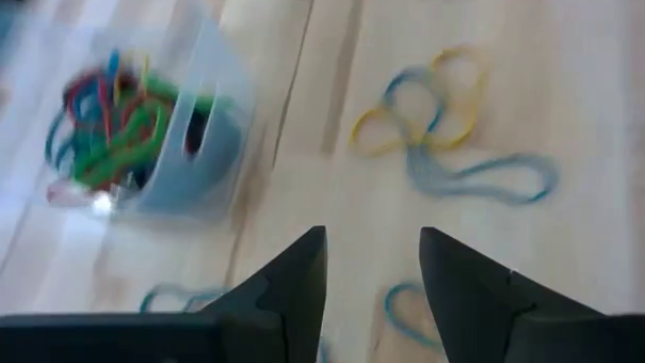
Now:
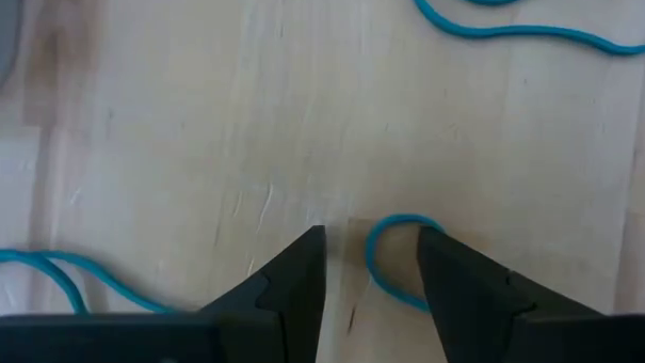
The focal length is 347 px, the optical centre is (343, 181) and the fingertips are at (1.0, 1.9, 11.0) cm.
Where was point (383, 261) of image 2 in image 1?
[395, 311]
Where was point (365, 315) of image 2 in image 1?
[385, 343]
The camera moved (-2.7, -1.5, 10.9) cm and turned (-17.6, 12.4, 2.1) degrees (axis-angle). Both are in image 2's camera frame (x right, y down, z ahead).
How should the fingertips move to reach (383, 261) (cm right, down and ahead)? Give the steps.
In image 1: (395, 311)
Lens distortion: small
Without the rotation = (395, 311) rotated by (17.6, -12.4, -2.1) degrees = (321, 197)
Parallax in y = 197 - 261 = -64 px
Pixels from centre = 197 - 181 = 16 px
Depth = (focal length × move down - pixels from centre × move ahead) / parallax = (347 × (-1.5) - 16 × 10.9) / (-64) = (-520.5 - 174.4) / (-64) = -694.9 / (-64) = 10.9 cm
Right of the camera = (x - centre x) × depth / focal length = (383 - 343) × 10.9 / 347 = 1.3 cm
Down from the camera = (y - centre y) × depth / focal length = (261 - 181) × 10.9 / 347 = 2.5 cm
Offset = (right, down, depth) - fingertips = (1.3, 2.5, 10.9) - (1.0, 1.9, 11.0) = (0.3, 0.6, -0.1) cm
If I closed now, would that point be between the fingertips? yes
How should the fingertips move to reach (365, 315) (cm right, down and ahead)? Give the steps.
In image 1: (385, 343)
Lens distortion: small
Without the rotation = (385, 343) rotated by (17.6, -12.4, -2.1) degrees = (312, 225)
Parallax in y = 225 - 315 = -90 px
Pixels from centre = 225 - 181 = 44 px
Depth = (focal length × move down - pixels from centre × move ahead) / parallax = (347 × (-1.5) - 44 × 10.9) / (-90) = (-520.5 - 479.6) / (-90) = -1000.1 / (-90) = 11.1 cm
Right of the camera = (x - centre x) × depth / focal length = (365 - 343) × 11.1 / 347 = 0.7 cm
Down from the camera = (y - centre y) × depth / focal length = (315 - 181) × 11.1 / 347 = 4.3 cm
Offset = (right, down, depth) - fingertips = (0.7, 4.3, 11.1) - (1.0, 1.9, 11.0) = (-0.3, 2.4, 0.1) cm
If I closed now, would that point be between the fingertips? no
